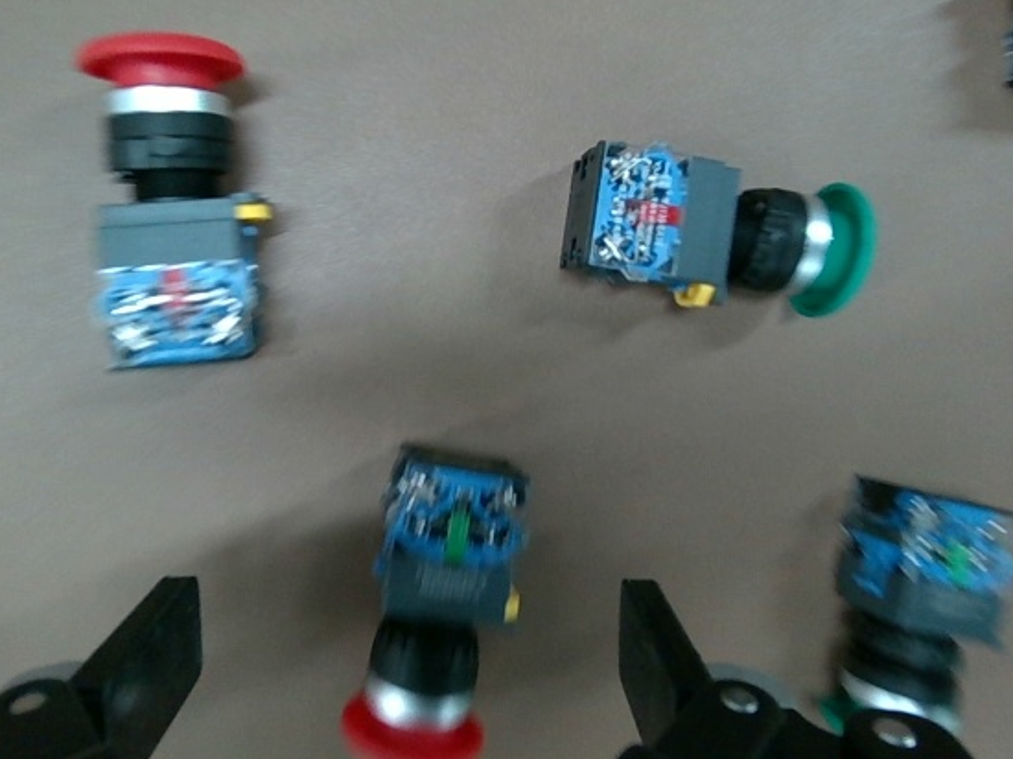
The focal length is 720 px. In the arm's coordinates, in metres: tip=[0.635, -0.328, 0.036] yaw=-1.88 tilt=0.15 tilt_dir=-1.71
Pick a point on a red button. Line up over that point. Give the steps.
Red button: at (442, 603)
Where the gripper would land: (404, 554)
Gap right in the picture ≈ 0.010 m
Gap up in the picture ≈ -0.014 m
Picture right, in the arm's axes = (cos(yaw), sin(yaw)) = (cos(-1.88), sin(-1.88)) = (-0.304, -0.953)
Picture up, in the arm's axes = (-sin(yaw), cos(yaw)) = (0.953, -0.304)
Move = gap right × picture right + gap up × picture up = 0.010 × (-0.304, -0.953) + (-0.014) × (0.953, -0.304) = (-0.016, -0.005) m
New position = tip + move = (0.635, -0.328) + (-0.016, -0.005) = (0.619, -0.333) m
Distance to move = √((-0.016)² + (-0.005)²) = 0.017 m
Lined up before the move (within 0.02 m)? 0.017 < 0.02, so yes
